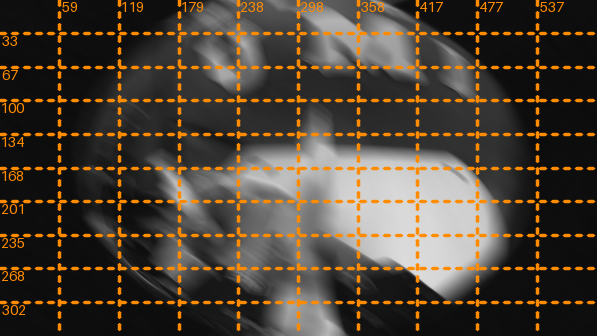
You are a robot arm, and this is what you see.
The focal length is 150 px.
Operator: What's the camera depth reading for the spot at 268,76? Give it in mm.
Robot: about 432mm
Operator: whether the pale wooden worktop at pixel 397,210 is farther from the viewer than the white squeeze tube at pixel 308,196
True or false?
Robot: true
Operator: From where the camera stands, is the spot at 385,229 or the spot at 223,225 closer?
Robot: the spot at 385,229
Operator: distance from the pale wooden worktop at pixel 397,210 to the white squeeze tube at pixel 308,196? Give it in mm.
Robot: about 387mm
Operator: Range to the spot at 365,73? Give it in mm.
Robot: about 353mm
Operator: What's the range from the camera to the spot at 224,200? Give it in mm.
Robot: about 402mm
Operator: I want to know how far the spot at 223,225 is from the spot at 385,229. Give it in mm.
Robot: about 454mm
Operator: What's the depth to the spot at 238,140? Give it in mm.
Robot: about 698mm
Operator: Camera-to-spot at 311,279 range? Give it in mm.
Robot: about 234mm
